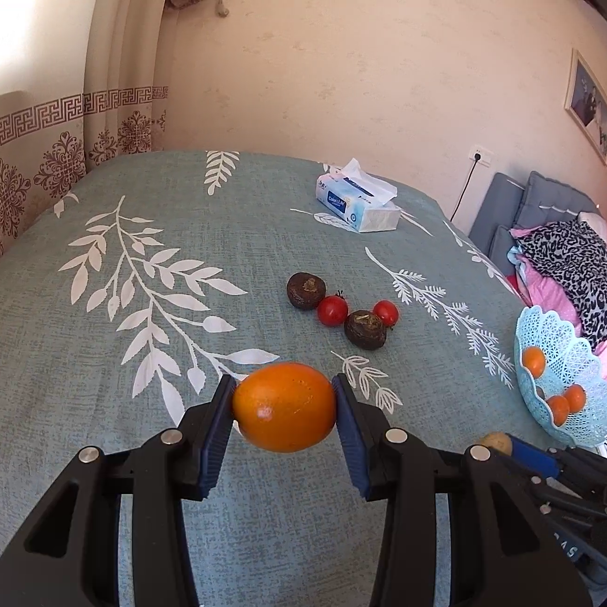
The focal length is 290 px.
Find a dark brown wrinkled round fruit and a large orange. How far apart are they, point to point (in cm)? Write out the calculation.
Dark brown wrinkled round fruit: pixel (306, 289), depth ≈ 27.1 cm
Large orange: pixel (285, 403), depth ≈ 9.7 cm
Gap in the image plane ≈ 5.5 cm
Depth gap = 27.1 − 9.7 = 17.4 cm
Total distance = √(gap in the image plane² + depth gap²) = √(5.5² + 17.4²) = 18.2 cm
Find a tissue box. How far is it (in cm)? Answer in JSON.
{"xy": [357, 199], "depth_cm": 40.0}
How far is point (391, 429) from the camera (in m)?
0.077
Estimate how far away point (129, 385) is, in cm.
18.5
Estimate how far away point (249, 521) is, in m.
0.136
